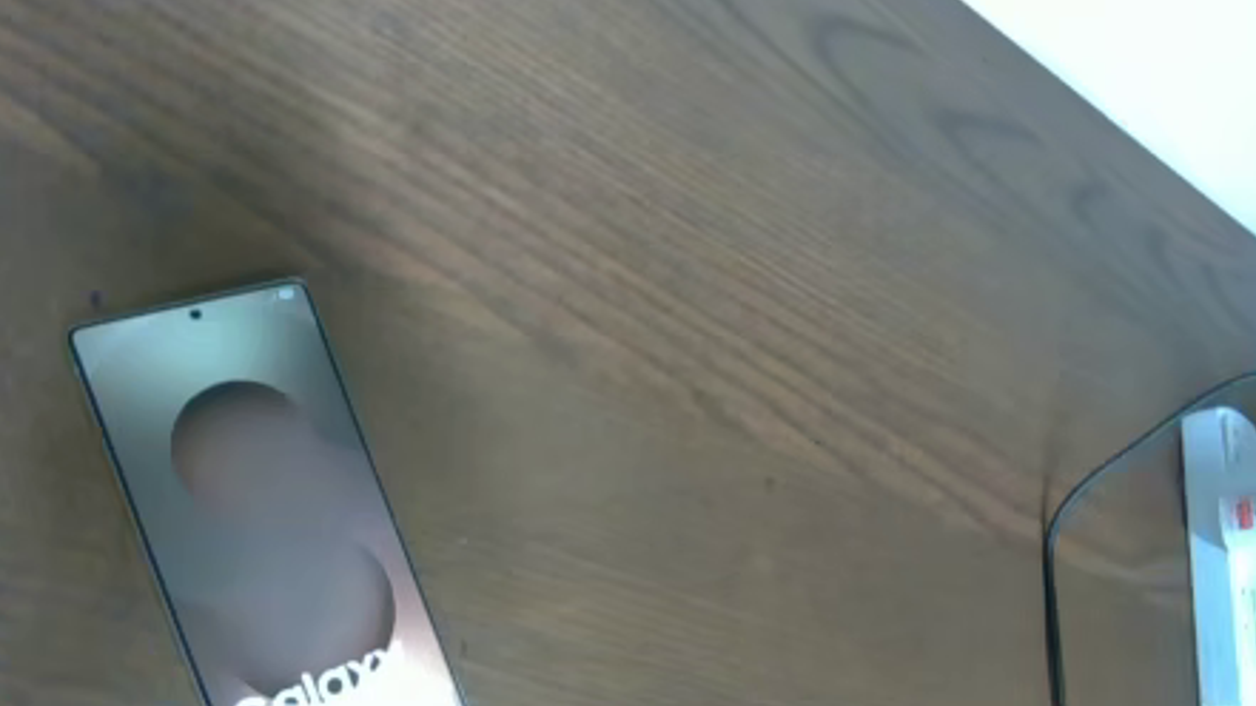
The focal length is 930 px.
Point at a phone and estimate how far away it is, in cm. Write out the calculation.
Position in the image: (212, 382)
Edges: (158, 584), (384, 498)
Apparent span = √((384 - 158)² + (584 - 498)²) = 242 px
Physical span ≈ 7.4 cm
Distance = focal length × physical span / apparent span = 930 × 7.4 / 242 = 28.4 cm
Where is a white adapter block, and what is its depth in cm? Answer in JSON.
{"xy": [1237, 539], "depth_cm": 58.0}
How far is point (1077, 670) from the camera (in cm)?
51.4
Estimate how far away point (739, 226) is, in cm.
44.0
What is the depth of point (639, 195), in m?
0.410
